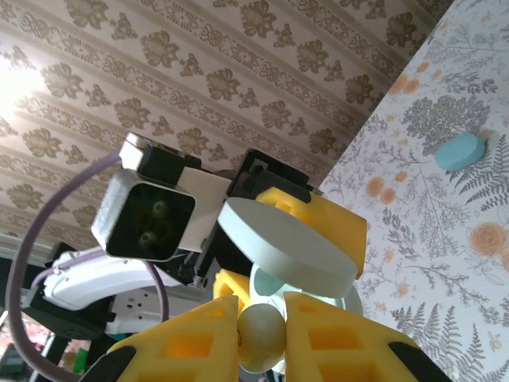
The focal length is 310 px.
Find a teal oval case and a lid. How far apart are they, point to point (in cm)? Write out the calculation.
Teal oval case: at (464, 150), depth ≈ 41.3 cm
Lid: at (280, 243), depth ≈ 9.4 cm
Offset across the image ≈ 28.0 cm
Depth offset = 41.3 - 9.4 = 31.9 cm
Straight-line distance = sqrt(offset across the image^2 + depth offset^2) = sqrt(28.0^2 + 31.9^2) = 42.4 cm
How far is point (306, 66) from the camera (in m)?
0.655
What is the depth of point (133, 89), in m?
0.618
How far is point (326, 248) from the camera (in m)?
0.105
